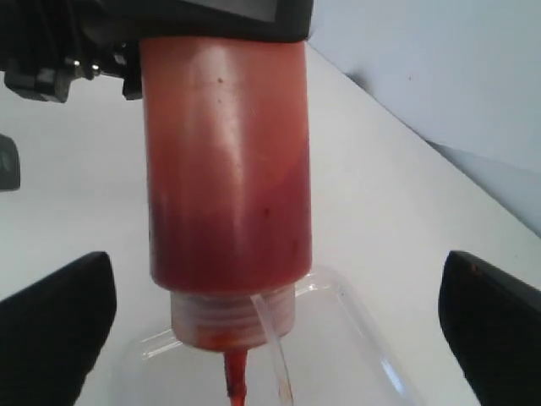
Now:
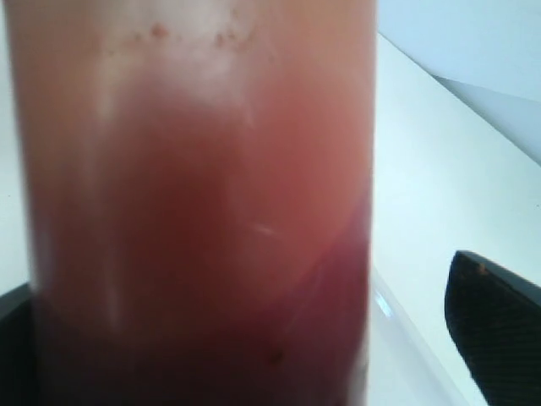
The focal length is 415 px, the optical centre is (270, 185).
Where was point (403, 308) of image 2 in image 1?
[399, 347]
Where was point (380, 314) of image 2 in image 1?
[378, 352]
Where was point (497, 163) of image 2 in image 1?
[490, 221]
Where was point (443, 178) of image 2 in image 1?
[440, 234]
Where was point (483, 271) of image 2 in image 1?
on the gripper
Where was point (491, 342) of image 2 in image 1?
on the gripper
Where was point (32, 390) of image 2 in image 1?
on the gripper
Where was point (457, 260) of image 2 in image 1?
on the gripper
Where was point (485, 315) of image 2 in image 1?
on the gripper
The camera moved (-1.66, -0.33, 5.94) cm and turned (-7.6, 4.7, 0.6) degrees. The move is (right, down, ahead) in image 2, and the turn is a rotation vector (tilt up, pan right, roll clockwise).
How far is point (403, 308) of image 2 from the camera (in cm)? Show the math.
Match in image 1: (399, 347)
Lens distortion: small
Corrected for the turn = (399, 347) rotated by (7.6, -4.7, -0.6) degrees = (359, 283)
Parallax in x = 359 - 403 = -44 px
Pixels from centre = 359 - 270 = 89 px
Depth = (focal length * move right - pixels from centre * move ahead) / parallax = (415 * (-1.66) - 89 * 5.94) / (-44) = (-688.9 - 528.66) / (-44) = -1217.56 / (-44) = 27.7 cm
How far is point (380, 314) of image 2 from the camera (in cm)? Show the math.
Match in image 1: (378, 352)
Lens distortion: small
Corrected for the turn = (378, 352) rotated by (7.6, -4.7, -0.6) degrees = (340, 288)
Parallax in x = 340 - 380 = -40 px
Pixels from centre = 340 - 270 = 70 px
Depth = (focal length * move right - pixels from centre * move ahead) / parallax = (415 * (-1.66) - 70 * 5.94) / (-40) = (-688.9 - 415.8) / (-40) = -1104.7 / (-40) = 27.6 cm
